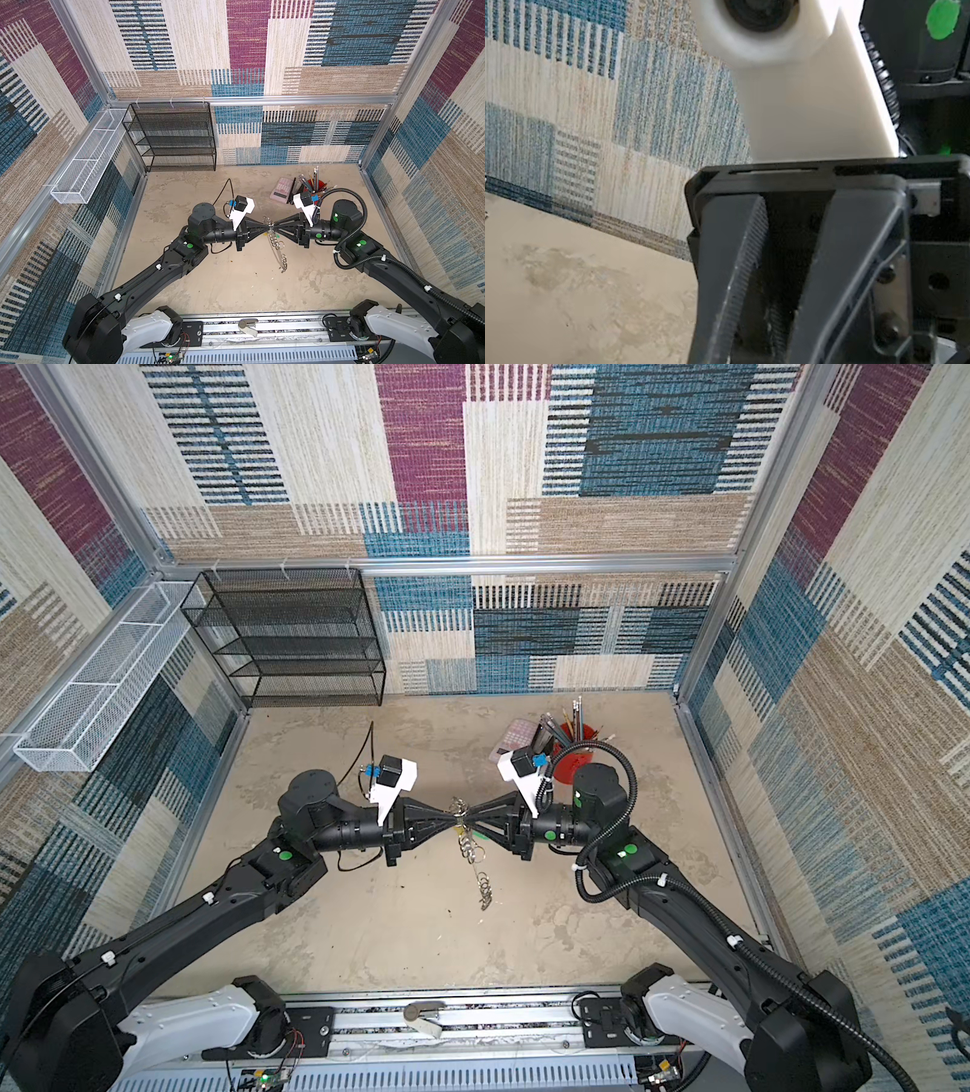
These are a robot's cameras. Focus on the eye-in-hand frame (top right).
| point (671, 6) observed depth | 0.657 m. |
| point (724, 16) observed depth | 0.140 m. |
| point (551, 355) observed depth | 0.496 m. |
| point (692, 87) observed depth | 0.687 m. |
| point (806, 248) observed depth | 0.168 m. |
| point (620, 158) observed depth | 0.746 m. |
